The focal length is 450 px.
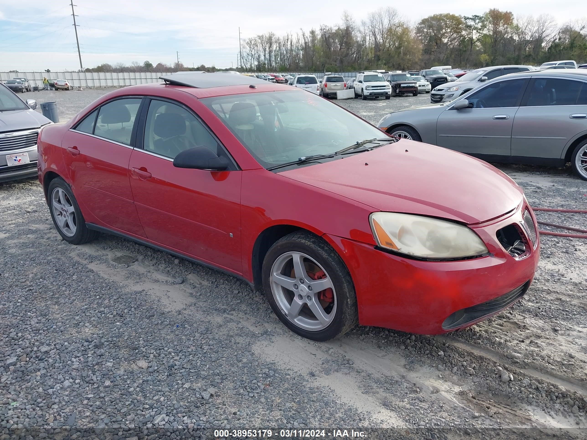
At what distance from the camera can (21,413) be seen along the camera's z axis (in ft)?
7.97

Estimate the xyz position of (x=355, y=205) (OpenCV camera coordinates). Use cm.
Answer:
(36, -8, 262)

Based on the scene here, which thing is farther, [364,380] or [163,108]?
[163,108]

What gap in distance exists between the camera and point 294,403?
96.3 inches

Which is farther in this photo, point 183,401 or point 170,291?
point 170,291

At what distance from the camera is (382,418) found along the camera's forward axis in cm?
232

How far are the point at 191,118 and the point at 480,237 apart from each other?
227 cm

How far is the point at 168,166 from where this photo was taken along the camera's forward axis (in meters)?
3.52

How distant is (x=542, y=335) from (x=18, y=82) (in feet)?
216

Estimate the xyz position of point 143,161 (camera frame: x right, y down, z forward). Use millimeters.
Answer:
(-1232, -479, 3695)

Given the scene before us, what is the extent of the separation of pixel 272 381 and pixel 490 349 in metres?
1.39

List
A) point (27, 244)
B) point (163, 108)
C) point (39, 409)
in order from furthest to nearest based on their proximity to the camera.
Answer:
point (27, 244) > point (163, 108) > point (39, 409)

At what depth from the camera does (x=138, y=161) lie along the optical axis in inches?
147

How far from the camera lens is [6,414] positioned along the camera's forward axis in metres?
2.42

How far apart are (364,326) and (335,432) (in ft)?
3.39

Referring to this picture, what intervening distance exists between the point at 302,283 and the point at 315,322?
281 mm

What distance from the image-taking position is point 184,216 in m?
3.49

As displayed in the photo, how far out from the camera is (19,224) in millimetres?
5676

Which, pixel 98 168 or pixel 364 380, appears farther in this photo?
pixel 98 168

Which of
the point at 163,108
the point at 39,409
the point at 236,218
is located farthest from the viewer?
the point at 163,108

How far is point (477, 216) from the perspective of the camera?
264 centimetres

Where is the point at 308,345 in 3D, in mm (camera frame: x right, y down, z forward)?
(101, 832, 2986)

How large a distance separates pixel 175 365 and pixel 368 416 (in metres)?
1.22
